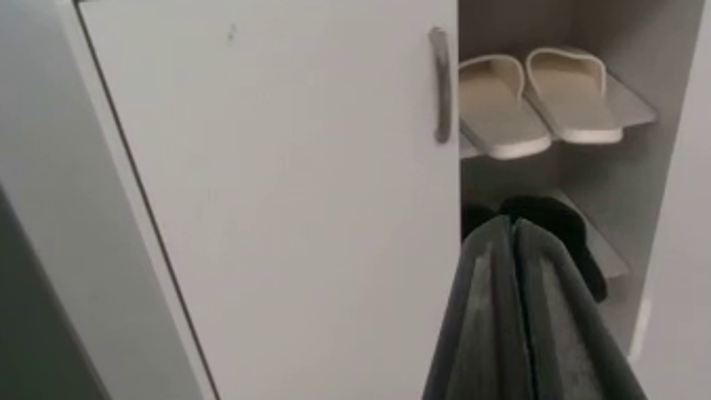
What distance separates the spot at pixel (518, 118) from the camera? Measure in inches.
Around 25.6 inches.
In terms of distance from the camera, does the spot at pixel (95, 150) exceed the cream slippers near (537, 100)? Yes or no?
Yes.
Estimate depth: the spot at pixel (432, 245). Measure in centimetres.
Around 60.7 centimetres.
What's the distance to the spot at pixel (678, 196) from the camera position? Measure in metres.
Around 0.647 metres.
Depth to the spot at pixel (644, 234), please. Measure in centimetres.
Around 69.9 centimetres.
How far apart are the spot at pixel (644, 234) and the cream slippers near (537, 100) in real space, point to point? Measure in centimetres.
Around 18.8 centimetres.
